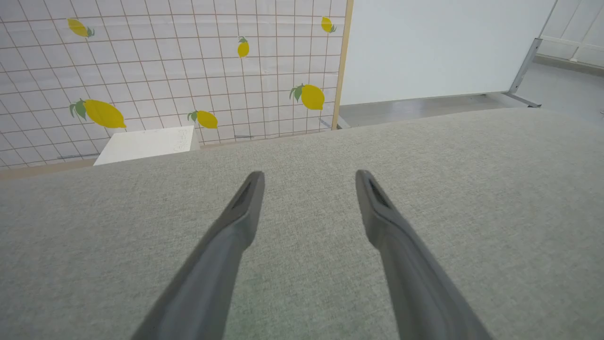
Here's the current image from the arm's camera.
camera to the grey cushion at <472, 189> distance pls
Close to 18.9 centimeters.

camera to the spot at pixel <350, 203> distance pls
Close to 17.2 centimeters.

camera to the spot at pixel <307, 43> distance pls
Close to 64.6 centimeters.

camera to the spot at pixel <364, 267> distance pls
Close to 13.1 centimeters.

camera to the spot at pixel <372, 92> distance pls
Close to 101.9 centimeters.

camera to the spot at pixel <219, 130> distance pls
Close to 72.3 centimeters.

